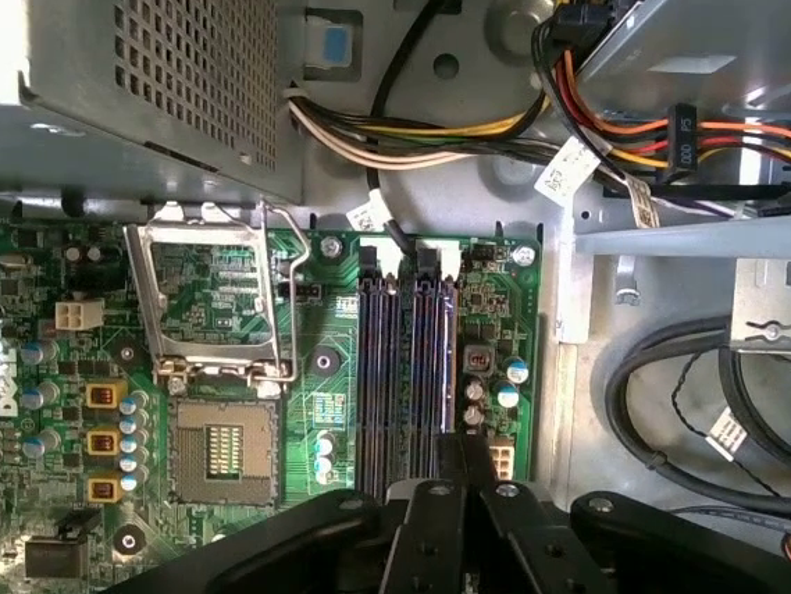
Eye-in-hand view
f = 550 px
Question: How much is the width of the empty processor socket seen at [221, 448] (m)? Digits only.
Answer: 0.040

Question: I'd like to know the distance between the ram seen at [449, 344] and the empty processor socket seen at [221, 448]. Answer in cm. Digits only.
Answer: 9.8

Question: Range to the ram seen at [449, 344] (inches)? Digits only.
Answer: 7.8

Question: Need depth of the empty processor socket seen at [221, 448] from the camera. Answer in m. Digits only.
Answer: 0.211

